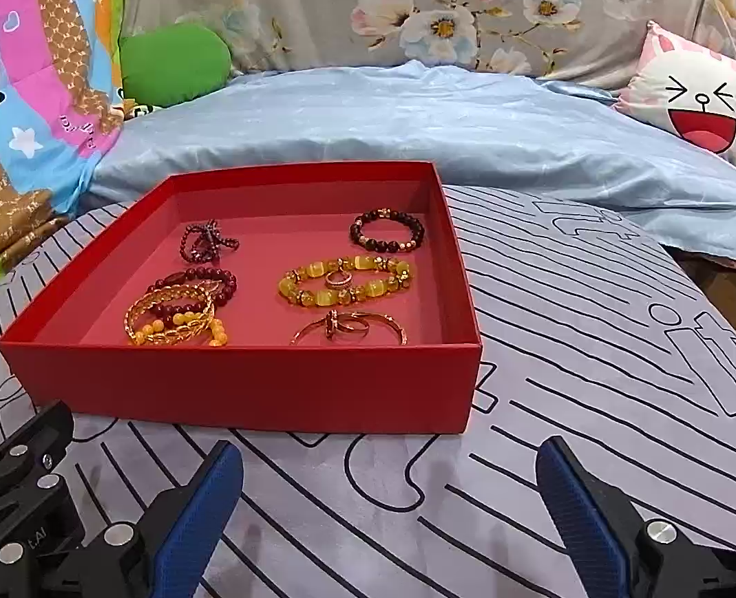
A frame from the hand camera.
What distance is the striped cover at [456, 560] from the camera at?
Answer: approximately 12.8 centimetres
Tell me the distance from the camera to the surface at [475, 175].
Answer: approximately 48.5 centimetres
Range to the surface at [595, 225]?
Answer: approximately 36.3 centimetres
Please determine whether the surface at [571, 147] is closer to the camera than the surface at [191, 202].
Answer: no
